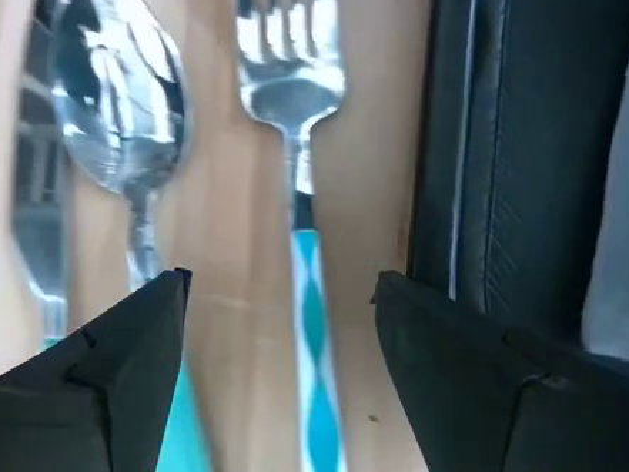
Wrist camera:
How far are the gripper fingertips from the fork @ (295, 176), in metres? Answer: 0.038 meters, roughly.
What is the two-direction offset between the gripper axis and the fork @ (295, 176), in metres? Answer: Go 0.003 meters right and 0.021 meters up.
